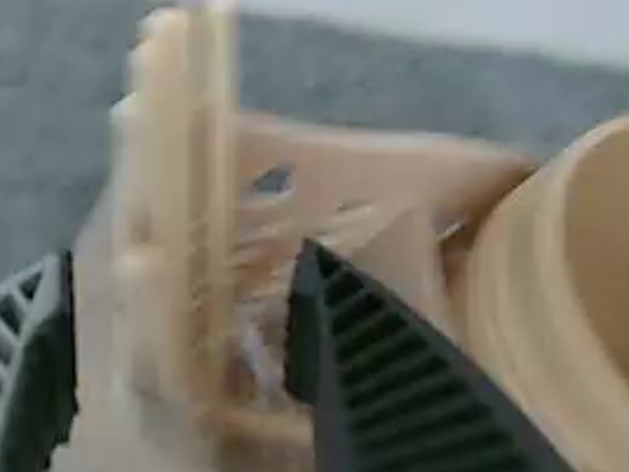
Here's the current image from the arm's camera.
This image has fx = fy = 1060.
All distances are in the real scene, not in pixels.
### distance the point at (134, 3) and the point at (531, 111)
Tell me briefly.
Roughly 7.0 inches in a straight line.

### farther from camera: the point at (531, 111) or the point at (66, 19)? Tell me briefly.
The point at (531, 111), by depth.

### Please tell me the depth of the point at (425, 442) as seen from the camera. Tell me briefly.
It's roughly 4.0 inches from the lens.

